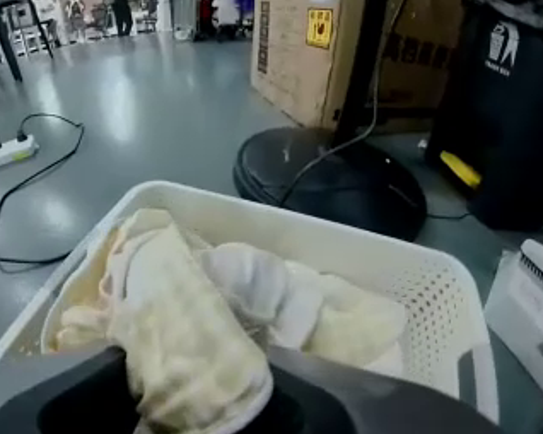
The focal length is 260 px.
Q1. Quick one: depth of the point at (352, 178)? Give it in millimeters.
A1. Close to 513 millimeters.

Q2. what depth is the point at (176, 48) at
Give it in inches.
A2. It's 73.9 inches away.

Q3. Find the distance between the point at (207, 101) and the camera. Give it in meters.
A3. 0.877 meters.

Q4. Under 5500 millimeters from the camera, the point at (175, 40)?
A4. Yes

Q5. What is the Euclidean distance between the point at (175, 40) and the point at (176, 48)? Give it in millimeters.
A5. I'd say 741 millimeters.

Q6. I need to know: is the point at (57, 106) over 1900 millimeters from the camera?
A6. No

